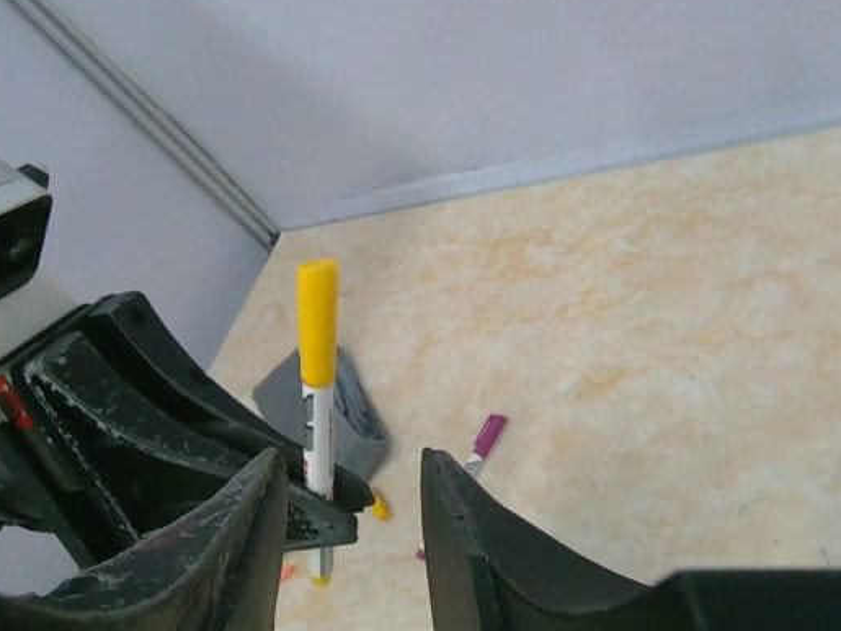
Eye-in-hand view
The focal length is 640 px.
1. If you crop this photo a little at a time from the bottom edge, which of the yellow-capped pen near (315, 275) or the magenta-capped pen near (493, 425) gets cut off first?
A) the magenta-capped pen B) the yellow-capped pen
A
2. Printed on a clear overhead transparency and flipped over, which side of the yellow-capped pen near (315, 275) would the magenta-capped pen near (493, 425) show up on, right or left?
A) right B) left
B
3. If this image loads line by line from the bottom up, which of the yellow-capped pen near (315, 275) or the magenta-capped pen near (493, 425) appears on screen first?
A) the magenta-capped pen B) the yellow-capped pen
A
4. To bring the magenta-capped pen near (493, 425) and the gripper together by moving only the gripper, which way should it go in the camera view: right or left?
A) right B) left
A
